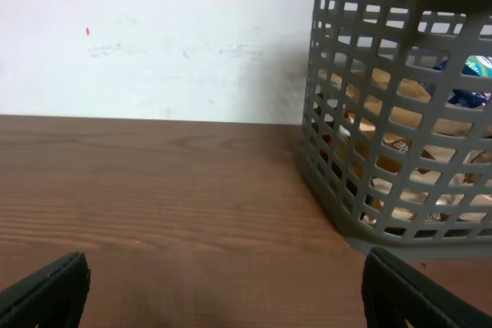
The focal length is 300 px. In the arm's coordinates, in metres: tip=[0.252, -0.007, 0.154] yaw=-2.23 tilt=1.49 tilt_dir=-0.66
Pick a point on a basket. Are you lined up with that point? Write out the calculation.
Basket: at (398, 147)
Spot straight below the gripper: below the picture
Offset right in the picture ≈ 0.168 m
Offset up in the picture ≈ 0.163 m
Picture right, in the arm's axes = (cos(yaw), sin(yaw)) = (cos(-2.23), sin(-2.23)) = (-0.612, -0.790)
Picture up, in the arm's axes = (-sin(yaw), cos(yaw)) = (0.790, -0.612)
Move = offset right × picture right + offset up × picture up = 0.168 × (-0.612, -0.790) + 0.163 × (0.790, -0.612) = (0.026, -0.232) m
Goal = tip + move = (0.252, -0.007) + (0.026, -0.232) = (0.278, -0.239) m
Distance to move = √(0.026² + (-0.232)²) = 0.233 m
Lined up (within 0.02 m)? 0.233 ≥ 0.02, so no
